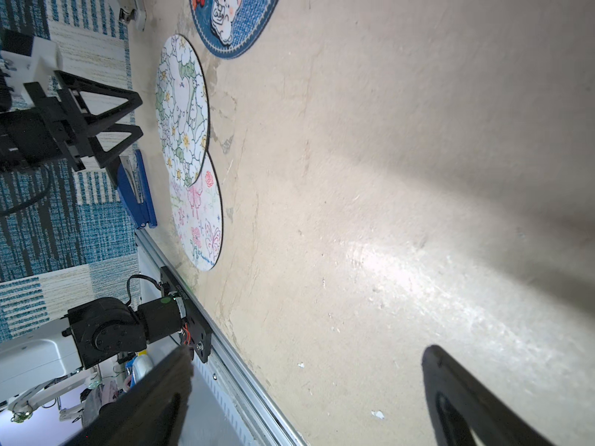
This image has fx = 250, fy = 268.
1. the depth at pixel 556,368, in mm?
106
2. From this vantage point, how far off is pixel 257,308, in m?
0.286
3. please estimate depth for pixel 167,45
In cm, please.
34.2
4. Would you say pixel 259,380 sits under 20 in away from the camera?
yes
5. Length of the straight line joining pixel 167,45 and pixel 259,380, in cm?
42.5
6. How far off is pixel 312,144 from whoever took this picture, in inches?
7.4
